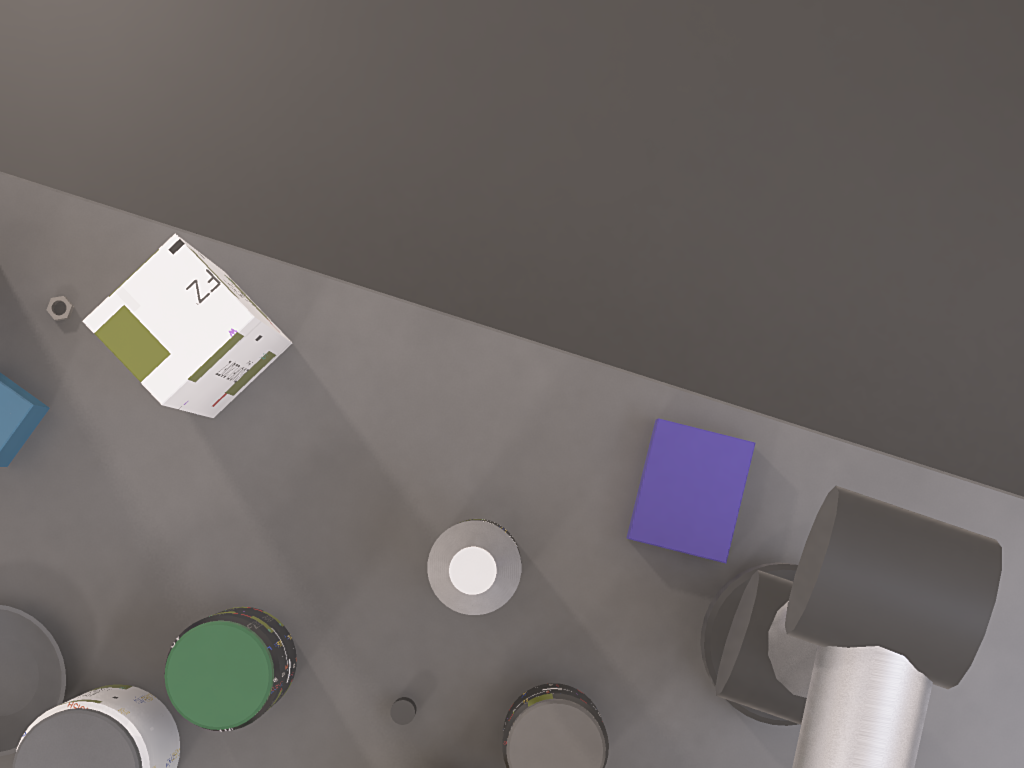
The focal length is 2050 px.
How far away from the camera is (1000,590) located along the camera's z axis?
1467 mm

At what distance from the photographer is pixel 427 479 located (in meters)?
1.472

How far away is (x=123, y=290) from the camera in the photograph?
1262 millimetres

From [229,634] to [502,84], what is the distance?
110.8cm

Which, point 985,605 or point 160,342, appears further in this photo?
point 160,342

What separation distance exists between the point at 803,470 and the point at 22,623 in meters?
0.567

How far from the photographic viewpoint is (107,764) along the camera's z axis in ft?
4.317

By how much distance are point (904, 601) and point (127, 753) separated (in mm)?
526

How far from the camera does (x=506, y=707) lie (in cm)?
146.3

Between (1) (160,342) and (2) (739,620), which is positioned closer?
(1) (160,342)

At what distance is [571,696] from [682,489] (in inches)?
6.67

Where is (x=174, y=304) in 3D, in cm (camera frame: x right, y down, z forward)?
(-20.8, -4.9, 126.2)

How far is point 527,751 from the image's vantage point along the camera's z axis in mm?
1362

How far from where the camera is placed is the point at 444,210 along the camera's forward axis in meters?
2.302

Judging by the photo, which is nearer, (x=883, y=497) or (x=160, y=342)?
(x=160, y=342)

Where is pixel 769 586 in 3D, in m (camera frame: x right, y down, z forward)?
(0.165, 0.130, 1.314)

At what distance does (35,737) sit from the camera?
4.321 feet
